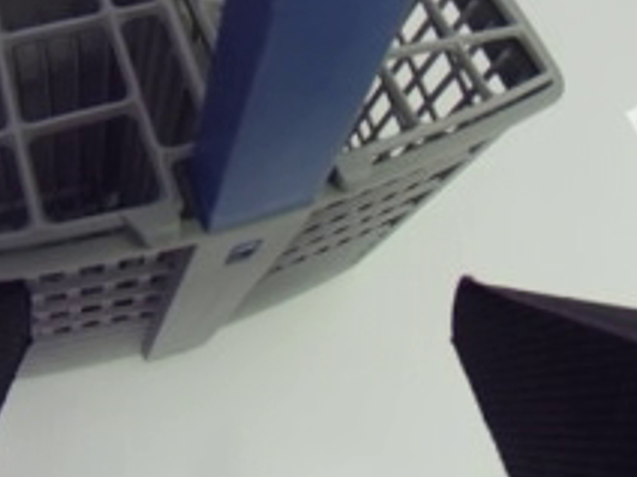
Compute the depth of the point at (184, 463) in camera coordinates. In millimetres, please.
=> 199 mm
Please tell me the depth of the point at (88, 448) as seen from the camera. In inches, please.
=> 7.5 in
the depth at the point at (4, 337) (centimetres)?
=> 9.1 cm
